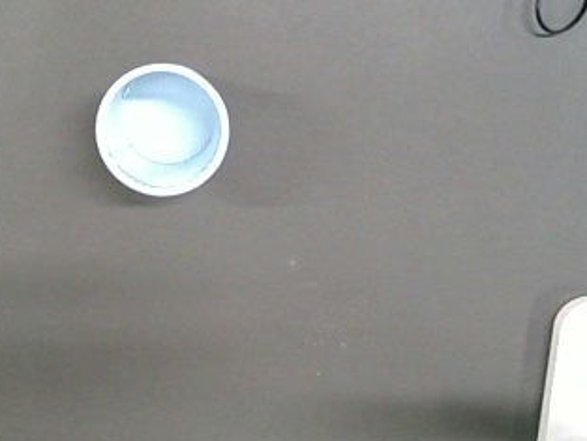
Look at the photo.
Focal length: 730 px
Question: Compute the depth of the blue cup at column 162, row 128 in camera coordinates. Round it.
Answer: 57 cm.

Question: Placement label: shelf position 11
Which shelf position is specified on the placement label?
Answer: Shelf position 11

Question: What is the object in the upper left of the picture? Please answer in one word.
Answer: Cup

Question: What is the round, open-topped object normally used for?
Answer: Holding drinks

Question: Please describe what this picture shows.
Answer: The picture shows a pale, round cup seen from above on a grey surface, with part of a white object with a rounded corner at the lower right and part of a thin black loop at the upper right.

